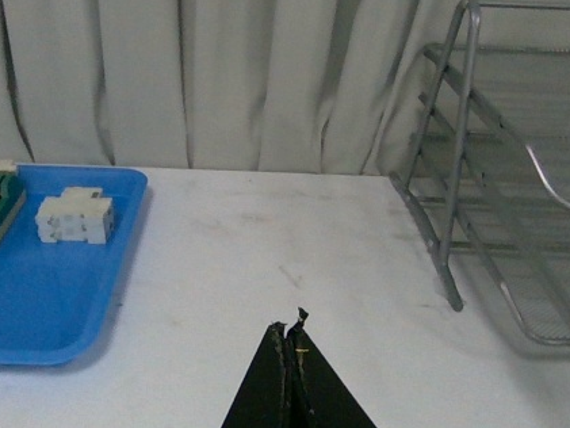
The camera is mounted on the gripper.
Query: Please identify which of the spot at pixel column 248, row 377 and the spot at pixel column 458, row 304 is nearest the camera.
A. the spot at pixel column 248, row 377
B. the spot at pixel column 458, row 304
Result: A
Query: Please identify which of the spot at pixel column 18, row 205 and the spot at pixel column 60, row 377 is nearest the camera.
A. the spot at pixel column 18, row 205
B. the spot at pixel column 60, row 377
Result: B
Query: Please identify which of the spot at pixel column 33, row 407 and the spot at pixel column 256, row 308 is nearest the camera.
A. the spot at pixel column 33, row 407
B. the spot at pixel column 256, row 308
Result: A
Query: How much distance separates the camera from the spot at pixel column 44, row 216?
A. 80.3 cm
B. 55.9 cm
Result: B
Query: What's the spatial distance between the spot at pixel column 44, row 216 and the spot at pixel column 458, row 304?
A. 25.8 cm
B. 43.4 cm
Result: B
